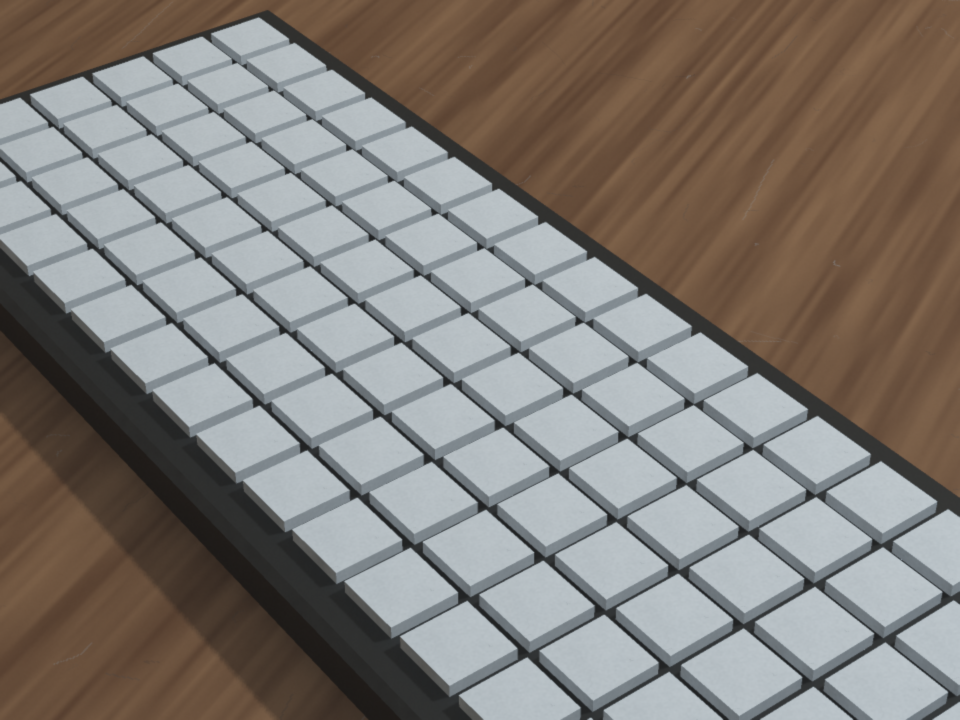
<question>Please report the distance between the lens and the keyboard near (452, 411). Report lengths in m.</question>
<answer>Looking through the camera, the keyboard near (452, 411) is about 0.443 m away.</answer>
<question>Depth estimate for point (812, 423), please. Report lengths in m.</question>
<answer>From where the picture was taken, point (812, 423) is about 0.439 m away.</answer>
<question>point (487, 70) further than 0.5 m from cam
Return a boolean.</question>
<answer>true</answer>
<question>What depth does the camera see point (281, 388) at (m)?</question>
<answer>From where the picture was taken, point (281, 388) is about 0.450 m away.</answer>
